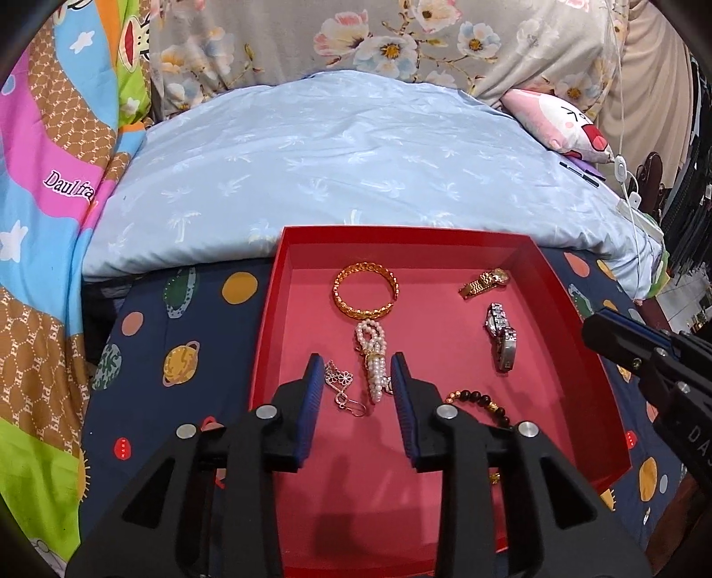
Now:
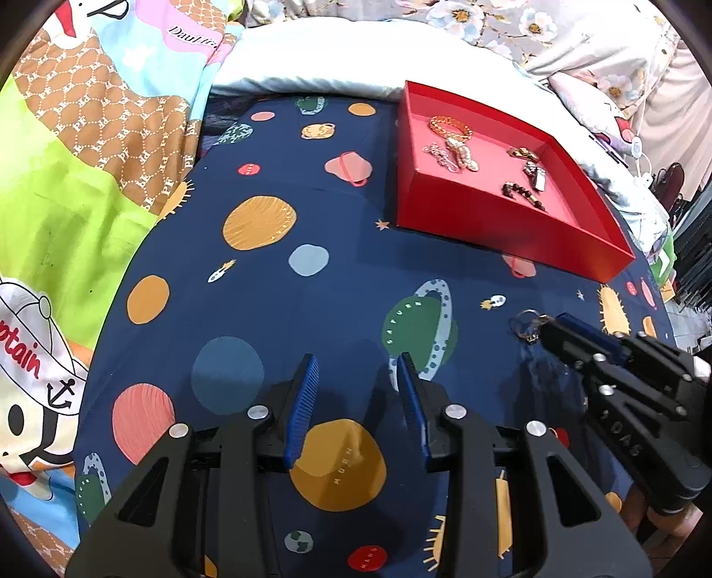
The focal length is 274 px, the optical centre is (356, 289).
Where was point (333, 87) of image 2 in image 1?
[195, 259]
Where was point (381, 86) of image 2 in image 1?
[254, 242]
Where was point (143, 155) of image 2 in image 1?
[45, 392]
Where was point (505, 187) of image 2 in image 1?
hidden
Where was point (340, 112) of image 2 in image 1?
[212, 302]
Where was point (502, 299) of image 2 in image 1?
out of view
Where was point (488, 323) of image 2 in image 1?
out of view
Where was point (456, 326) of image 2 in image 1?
out of view
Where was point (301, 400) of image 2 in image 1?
on the gripper
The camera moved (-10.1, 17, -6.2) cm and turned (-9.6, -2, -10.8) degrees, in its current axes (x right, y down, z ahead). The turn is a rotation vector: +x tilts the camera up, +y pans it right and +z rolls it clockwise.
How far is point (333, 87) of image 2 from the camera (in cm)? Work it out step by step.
In image 1: (195, 259)
Lens distortion: too large to triangulate
Depth by eye ≈ 28.7 cm
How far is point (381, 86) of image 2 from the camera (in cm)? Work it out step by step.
In image 1: (254, 242)
Lens distortion: too large to triangulate
Depth by eye ≈ 28.7 cm
